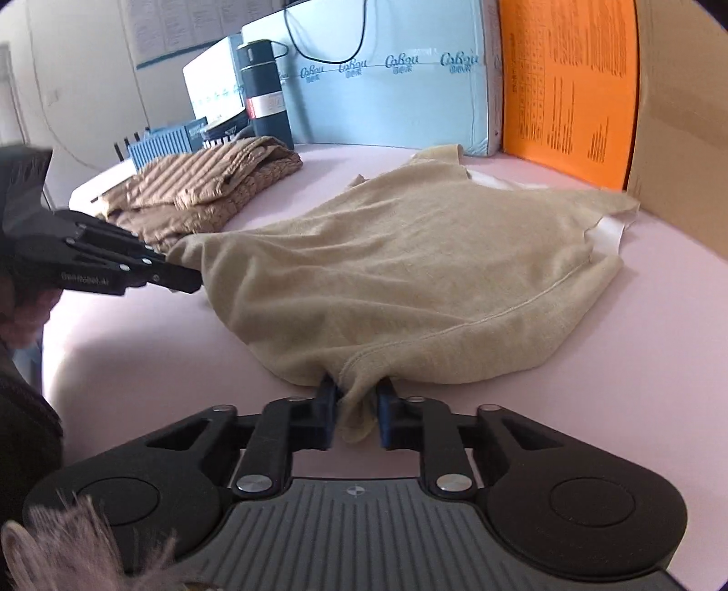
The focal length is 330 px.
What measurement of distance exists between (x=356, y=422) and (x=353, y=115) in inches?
20.51

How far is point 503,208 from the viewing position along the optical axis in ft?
0.959

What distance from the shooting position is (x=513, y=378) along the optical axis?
15.8cm

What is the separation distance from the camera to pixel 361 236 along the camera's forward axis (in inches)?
10.07

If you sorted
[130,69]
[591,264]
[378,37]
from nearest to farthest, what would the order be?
[591,264] < [378,37] < [130,69]

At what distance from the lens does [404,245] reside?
0.794 ft

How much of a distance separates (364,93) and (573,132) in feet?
1.051

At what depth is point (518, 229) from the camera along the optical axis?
263 millimetres

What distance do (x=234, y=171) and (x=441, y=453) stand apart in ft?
1.387

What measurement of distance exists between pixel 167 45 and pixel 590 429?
2.773 m

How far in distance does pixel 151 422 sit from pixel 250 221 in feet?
0.823

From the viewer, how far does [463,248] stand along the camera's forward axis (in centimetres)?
24.4

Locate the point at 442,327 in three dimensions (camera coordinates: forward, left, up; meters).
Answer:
(0.168, -0.044, -0.011)

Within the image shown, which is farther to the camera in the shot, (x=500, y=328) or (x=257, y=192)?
(x=257, y=192)

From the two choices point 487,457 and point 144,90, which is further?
point 144,90

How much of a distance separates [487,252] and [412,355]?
0.134 meters

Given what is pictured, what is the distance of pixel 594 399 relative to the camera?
0.484 ft

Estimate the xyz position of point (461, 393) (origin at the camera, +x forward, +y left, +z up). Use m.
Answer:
(0.149, -0.049, -0.040)

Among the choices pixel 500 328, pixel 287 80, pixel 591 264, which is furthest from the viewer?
pixel 287 80

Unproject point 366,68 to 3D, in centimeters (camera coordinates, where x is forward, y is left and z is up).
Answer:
(43.2, -1.9, 36.5)

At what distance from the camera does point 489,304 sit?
18.5 cm

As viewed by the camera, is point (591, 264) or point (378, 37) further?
point (378, 37)

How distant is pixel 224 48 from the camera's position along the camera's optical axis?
577 mm
